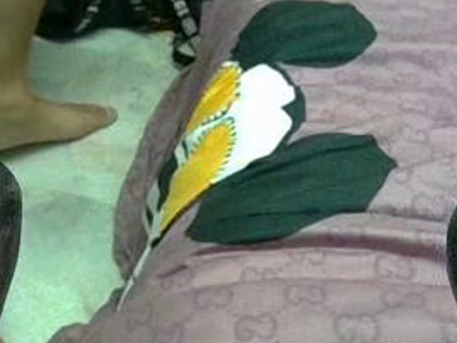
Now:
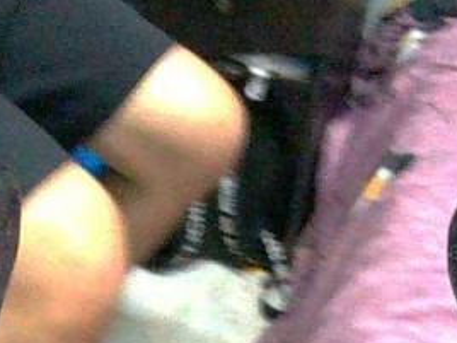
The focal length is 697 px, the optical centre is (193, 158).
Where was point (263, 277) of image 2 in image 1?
[172, 36]
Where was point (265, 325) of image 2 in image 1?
[179, 73]
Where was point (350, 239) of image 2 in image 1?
out of view
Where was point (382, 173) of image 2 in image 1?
out of view
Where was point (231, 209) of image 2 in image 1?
out of view
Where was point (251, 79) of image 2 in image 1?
out of view
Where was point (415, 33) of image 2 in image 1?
out of view
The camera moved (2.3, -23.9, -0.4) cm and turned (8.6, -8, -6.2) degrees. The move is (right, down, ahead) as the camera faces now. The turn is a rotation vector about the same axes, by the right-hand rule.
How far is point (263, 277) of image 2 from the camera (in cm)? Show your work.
Match in image 1: (172, 36)
Lens distortion: small
Corrected for the turn = (172, 36) rotated by (-8.6, 8, 6.2) degrees = (277, 145)
Shift in y = 145 − 277 = -132 px
Pixels from centre = 145 − 158 = -13 px
Depth = (focal length × move down − pixels from centre × move ahead) ÷ shift = (697 × (-23.9) − (-13) × (-0.4)) ÷ (-132) = (-16658.3 − 5.2) ÷ (-132) = -16663.5 ÷ (-132) = 126.2 cm
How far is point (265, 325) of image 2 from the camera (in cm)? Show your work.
Match in image 1: (179, 73)
Lens distortion: small
Corrected for the turn = (179, 73) rotated by (-8.6, 8, 6.2) degrees = (280, 182)
Shift in y = 182 − 325 = -143 px
Pixels from centre = 182 − 158 = 24 px
Depth = (focal length × move down − pixels from centre × move ahead) ÷ shift = (697 × (-23.9) − 24 × (-0.4)) ÷ (-143) = (-16658.3 − (-9.6)) ÷ (-143) = -16648.7 ÷ (-143) = 116.4 cm
